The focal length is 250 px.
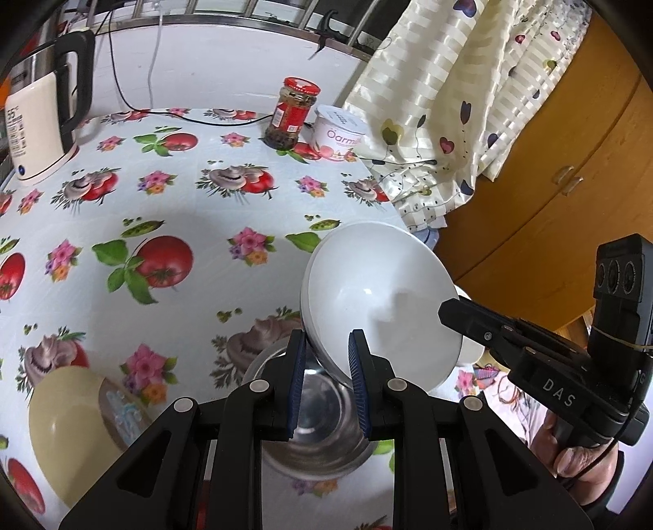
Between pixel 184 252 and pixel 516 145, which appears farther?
pixel 516 145

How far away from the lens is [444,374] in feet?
0.45

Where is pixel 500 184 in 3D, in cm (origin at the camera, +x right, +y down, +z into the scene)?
(68.9, -35.0, 76.1)

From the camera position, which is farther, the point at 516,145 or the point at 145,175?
the point at 516,145

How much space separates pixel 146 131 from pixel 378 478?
626mm

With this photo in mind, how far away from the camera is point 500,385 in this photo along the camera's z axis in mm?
727

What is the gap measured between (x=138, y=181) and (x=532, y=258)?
1.10 meters

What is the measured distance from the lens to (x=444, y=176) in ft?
1.98

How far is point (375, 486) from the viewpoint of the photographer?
185 mm

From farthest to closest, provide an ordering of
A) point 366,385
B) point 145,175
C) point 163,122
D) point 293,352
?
point 163,122 > point 145,175 > point 293,352 > point 366,385

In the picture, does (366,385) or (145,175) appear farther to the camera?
(145,175)

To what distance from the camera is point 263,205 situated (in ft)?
1.08

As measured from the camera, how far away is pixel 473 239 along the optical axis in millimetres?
909

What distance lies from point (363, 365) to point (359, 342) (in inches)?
0.64

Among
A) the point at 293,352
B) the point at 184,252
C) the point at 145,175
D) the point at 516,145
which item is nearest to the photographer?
the point at 293,352

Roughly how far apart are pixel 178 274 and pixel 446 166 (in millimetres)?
689

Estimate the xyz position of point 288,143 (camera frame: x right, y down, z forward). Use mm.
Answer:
(-67, -240, 417)

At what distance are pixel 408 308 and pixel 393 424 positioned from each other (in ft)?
0.40

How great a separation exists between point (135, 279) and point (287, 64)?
0.60m

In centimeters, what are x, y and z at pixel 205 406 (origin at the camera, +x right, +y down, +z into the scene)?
(-4.0, 4.5, 7.0)

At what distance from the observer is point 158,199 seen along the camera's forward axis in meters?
0.26

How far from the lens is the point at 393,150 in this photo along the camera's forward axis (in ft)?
1.94

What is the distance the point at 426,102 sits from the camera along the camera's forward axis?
0.48 m
